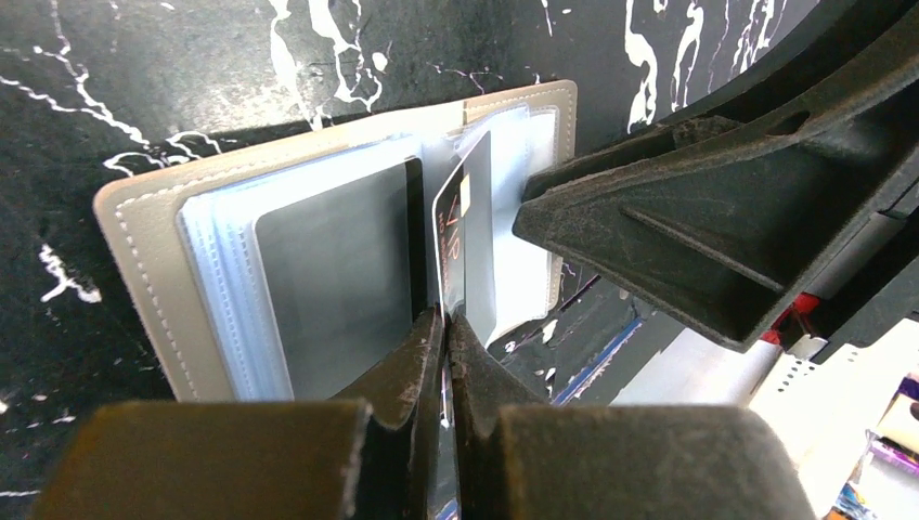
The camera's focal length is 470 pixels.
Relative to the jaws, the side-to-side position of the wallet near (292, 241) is 4.1 centimeters to the left.
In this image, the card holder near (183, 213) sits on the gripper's left.
